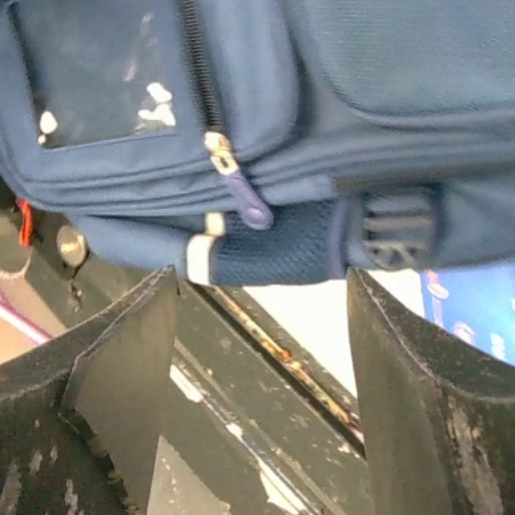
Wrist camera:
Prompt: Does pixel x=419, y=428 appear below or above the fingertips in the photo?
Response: below

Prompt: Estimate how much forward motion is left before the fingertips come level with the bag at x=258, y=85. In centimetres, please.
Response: 10.1 cm

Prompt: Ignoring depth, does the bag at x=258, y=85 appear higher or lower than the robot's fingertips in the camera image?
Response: higher

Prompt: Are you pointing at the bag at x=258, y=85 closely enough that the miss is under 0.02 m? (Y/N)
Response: Y

